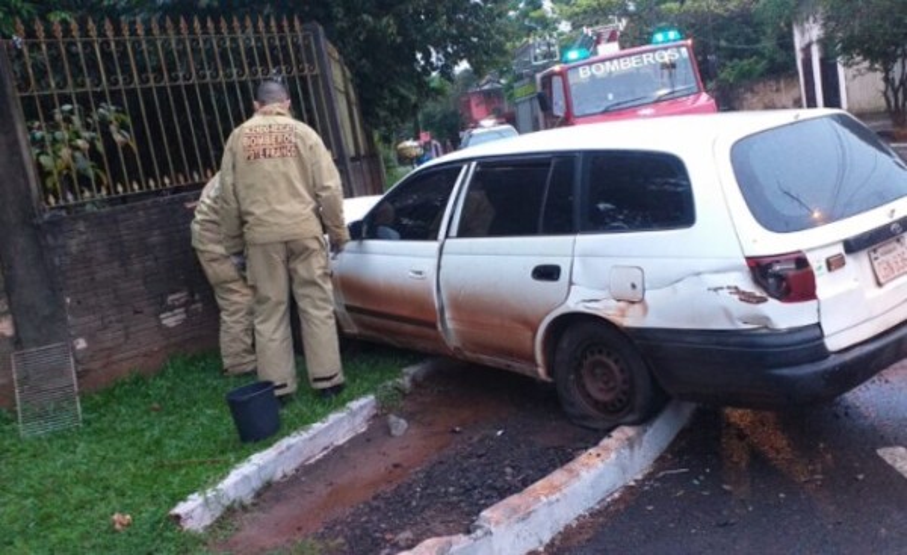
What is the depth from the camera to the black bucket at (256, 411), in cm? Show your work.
Edge pixels: (247, 384), (265, 439)
Real span parallel to the image plane ≈ 29.3 cm
Span in pixels = √((265 − 247)² + (439 − 384)²) = 58 px
Focal length ≈ 950 px
Distance from the camera = focal length × real span ÷ span in pixels = 950 × 29.3 ÷ 58 = 479.9 cm
